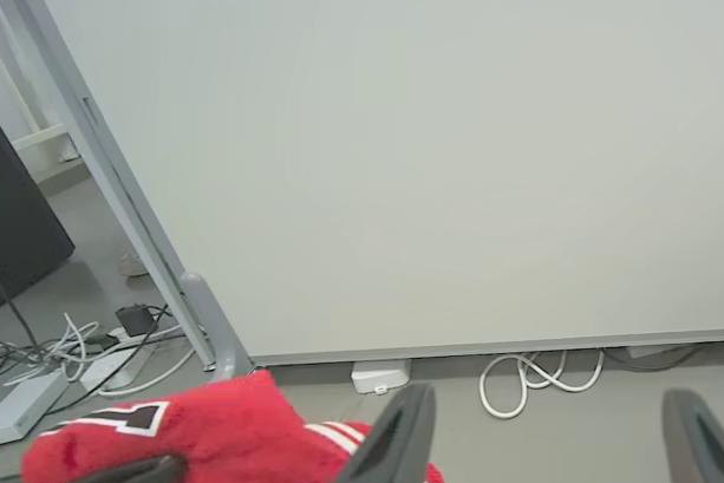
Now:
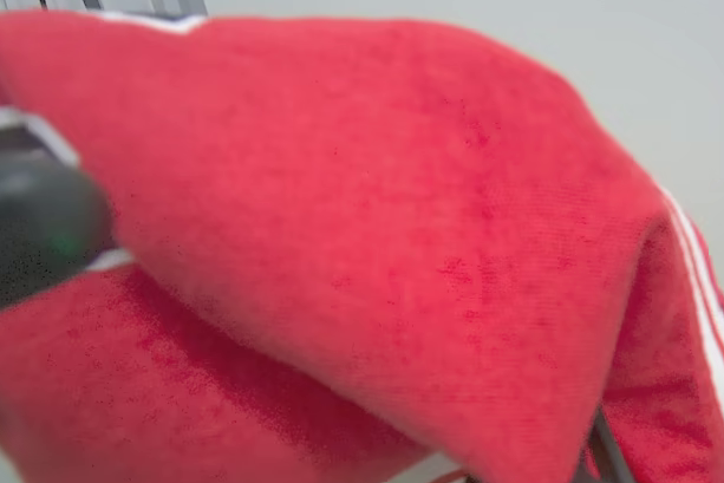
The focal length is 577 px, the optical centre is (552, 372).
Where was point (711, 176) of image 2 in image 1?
[563, 122]
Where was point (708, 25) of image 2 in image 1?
out of view
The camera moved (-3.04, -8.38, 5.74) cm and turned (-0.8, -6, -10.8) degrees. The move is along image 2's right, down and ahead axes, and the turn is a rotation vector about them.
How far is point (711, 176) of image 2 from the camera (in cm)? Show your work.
Match in image 1: (563, 122)
Lens distortion: small
Corrected for the turn = (563, 122) rotated by (0.8, 6, 10.8) degrees = (672, 122)
Shift in y = 122 - 176 = -54 px
Pixels from centre = 122 - 372 = -250 px
Depth = (focal length * move down - pixels from centre * move ahead) / shift = (577 * (-8.38) - (-250) * 5.74) / (-54) = (-4835.26 - (-1435)) / (-54) = -3400.26 / (-54) = 63.0 cm
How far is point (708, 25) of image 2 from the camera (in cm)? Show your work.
Match in image 1: out of view, so can't triangulate
Depth ≈ 53.9 cm
